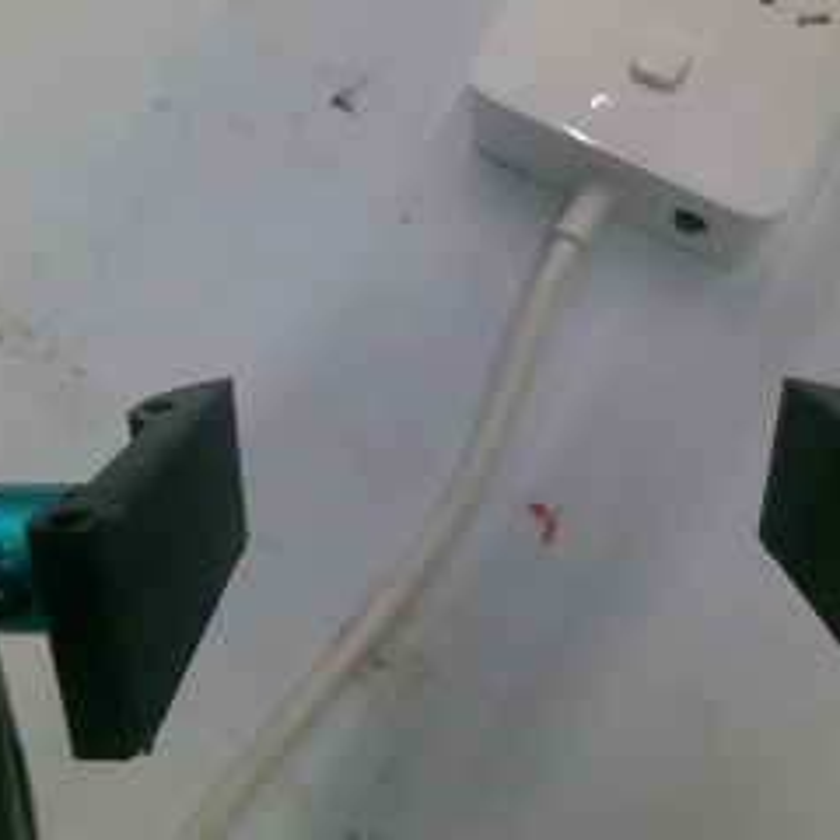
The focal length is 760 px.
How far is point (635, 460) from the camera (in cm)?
19.7
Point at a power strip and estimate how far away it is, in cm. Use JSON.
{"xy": [670, 96], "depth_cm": 18.2}
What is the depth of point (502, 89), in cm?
18.8
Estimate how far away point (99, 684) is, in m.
0.076
